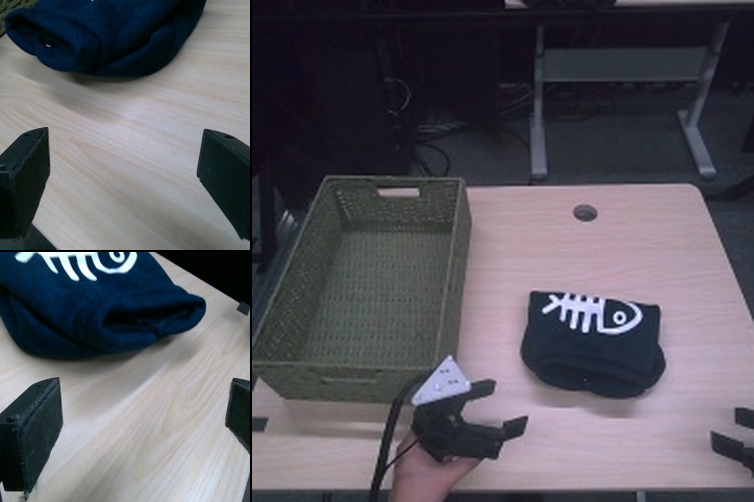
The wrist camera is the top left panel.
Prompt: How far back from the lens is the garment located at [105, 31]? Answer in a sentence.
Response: Along the camera's viewing axis, the garment located at [105, 31] is 190 mm out.

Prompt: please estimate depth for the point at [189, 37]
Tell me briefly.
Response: The point at [189, 37] is at a depth of 223 mm.

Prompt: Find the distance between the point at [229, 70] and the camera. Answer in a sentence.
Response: Looking through the camera, the point at [229, 70] is about 186 mm away.

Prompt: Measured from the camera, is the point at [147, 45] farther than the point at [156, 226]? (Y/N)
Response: Y

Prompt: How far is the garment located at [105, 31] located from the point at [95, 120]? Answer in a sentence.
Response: A straight line from the garment located at [105, 31] to the point at [95, 120] would be 76 mm long.

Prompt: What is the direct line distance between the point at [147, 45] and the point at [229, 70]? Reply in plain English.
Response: Straight-line distance, the point at [147, 45] to the point at [229, 70]: 67 mm.

